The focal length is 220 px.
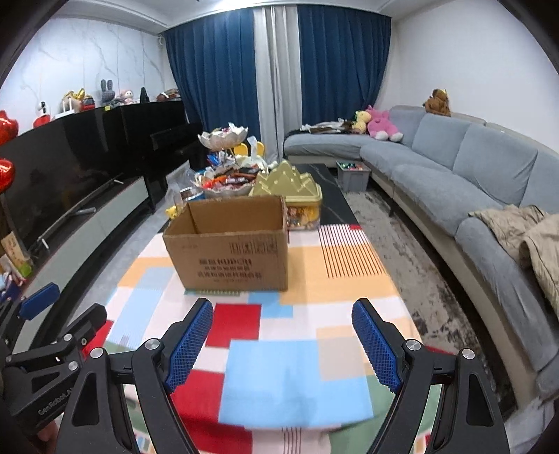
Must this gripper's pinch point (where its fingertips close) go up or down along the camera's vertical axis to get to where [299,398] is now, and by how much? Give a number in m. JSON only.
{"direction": "down", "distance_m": 0.197}

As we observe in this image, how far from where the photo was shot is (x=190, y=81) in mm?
2066

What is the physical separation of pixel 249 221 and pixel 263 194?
0.12m

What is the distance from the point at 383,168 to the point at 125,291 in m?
1.62

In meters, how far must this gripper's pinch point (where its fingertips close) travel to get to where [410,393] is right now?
0.09

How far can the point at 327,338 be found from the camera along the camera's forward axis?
34.1cm

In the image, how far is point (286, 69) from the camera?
6.847ft

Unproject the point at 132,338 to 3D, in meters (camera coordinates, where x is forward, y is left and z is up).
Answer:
(0.333, 0.312, -0.203)

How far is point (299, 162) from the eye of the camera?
6.617 feet

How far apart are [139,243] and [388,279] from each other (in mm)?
1633

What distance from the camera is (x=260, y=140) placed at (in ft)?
8.46

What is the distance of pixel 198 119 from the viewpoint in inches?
95.80

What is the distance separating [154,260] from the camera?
545 millimetres

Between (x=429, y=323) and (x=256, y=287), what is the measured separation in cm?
78.1

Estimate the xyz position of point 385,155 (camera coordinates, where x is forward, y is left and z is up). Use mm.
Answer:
(1415, -778, 648)

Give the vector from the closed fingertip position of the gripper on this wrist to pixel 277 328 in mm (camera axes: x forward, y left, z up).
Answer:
(236, 11, -122)

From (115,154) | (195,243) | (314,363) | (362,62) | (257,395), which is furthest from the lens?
(362,62)

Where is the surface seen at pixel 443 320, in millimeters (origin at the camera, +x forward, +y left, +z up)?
(710, -709, -354)

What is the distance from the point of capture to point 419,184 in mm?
957

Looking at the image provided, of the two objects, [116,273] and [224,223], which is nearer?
[224,223]

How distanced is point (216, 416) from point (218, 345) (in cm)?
13.3

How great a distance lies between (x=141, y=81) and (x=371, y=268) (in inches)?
118.27

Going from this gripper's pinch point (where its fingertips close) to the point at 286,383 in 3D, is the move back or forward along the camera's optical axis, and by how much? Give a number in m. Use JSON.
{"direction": "forward", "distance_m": 0.149}

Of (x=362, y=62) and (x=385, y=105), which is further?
(x=385, y=105)

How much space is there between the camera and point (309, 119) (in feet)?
8.13

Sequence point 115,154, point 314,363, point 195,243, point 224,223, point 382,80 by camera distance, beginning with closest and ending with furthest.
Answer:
1. point 314,363
2. point 195,243
3. point 224,223
4. point 115,154
5. point 382,80

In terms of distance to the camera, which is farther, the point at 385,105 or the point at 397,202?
the point at 385,105
